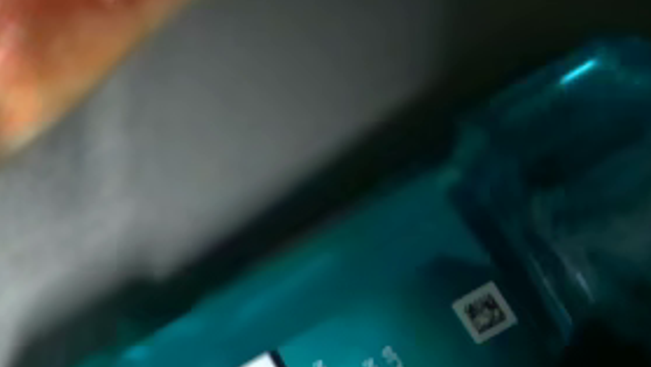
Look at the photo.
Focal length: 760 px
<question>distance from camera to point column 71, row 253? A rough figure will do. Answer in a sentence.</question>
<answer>Point column 71, row 253 sits 120mm from the camera.</answer>
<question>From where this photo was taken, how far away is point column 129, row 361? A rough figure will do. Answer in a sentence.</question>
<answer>Seen from the camera, point column 129, row 361 lies at a depth of 112mm.</answer>
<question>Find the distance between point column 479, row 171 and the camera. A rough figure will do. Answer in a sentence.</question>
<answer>The depth of point column 479, row 171 is 102mm.</answer>
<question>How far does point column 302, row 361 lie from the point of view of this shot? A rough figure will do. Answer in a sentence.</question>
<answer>Along the camera's viewing axis, point column 302, row 361 is 104mm out.</answer>
